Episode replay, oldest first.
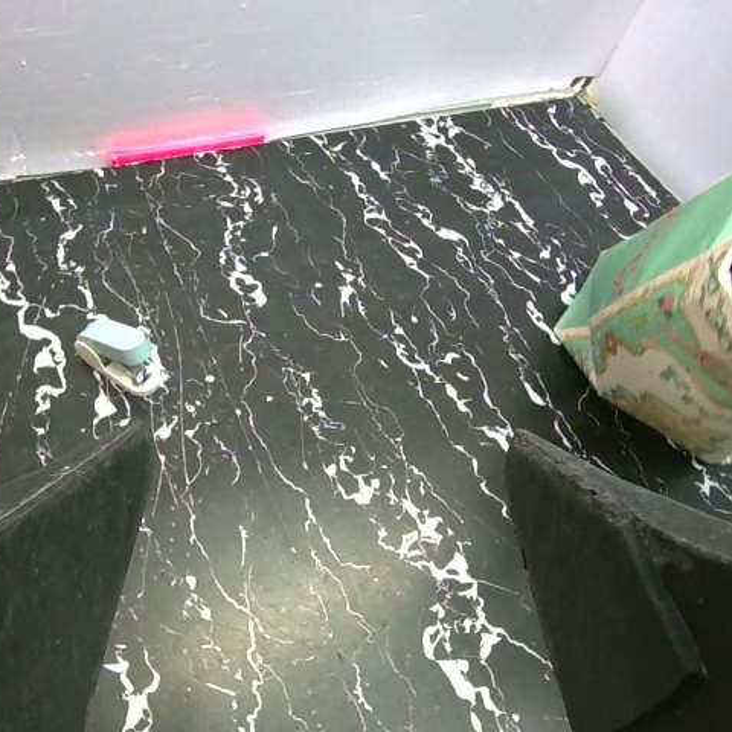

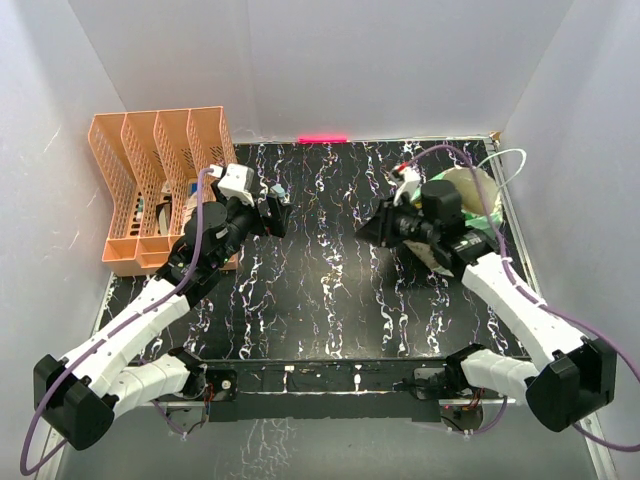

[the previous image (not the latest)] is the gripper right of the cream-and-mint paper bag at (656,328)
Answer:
no
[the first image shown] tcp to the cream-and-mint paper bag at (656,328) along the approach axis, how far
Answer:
17.7cm
